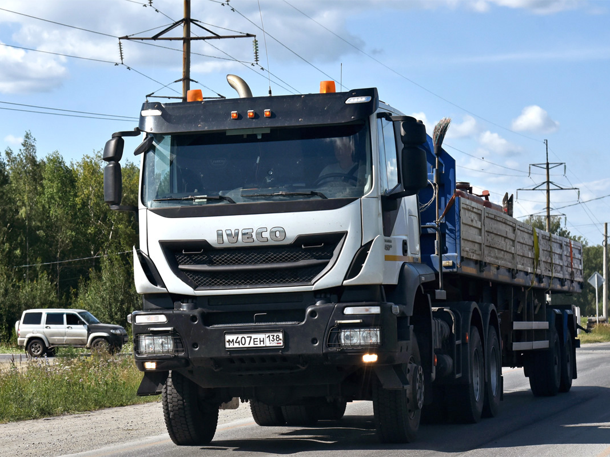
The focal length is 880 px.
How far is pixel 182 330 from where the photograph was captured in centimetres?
794

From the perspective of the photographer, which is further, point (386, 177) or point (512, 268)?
point (512, 268)

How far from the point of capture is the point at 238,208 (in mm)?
7848

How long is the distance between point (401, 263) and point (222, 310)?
1.80 m

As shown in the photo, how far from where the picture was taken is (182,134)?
827 centimetres

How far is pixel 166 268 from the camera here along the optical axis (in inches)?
313

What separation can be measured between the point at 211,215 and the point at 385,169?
1691 millimetres

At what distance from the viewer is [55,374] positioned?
49.8 ft

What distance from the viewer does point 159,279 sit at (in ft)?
26.3

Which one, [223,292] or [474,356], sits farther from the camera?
[474,356]

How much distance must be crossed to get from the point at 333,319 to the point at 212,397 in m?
1.92

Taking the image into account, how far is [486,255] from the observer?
38.9ft

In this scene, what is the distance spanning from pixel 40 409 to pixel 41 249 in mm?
64721

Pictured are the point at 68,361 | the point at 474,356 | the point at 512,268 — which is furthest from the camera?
the point at 68,361

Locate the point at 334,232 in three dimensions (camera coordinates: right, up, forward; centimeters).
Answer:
(26, -4, 773)

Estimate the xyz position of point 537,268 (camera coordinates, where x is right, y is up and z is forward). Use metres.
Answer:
(3.98, -0.69, 15.11)

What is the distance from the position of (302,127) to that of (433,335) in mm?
2708

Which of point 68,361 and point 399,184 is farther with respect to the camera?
point 68,361

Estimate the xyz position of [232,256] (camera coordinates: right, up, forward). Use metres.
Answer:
(-0.65, -0.25, 7.87)

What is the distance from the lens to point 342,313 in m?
7.70

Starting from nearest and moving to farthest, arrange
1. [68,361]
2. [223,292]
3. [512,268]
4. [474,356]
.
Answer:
1. [223,292]
2. [474,356]
3. [512,268]
4. [68,361]

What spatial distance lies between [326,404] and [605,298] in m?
58.8

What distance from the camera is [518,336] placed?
13917 mm
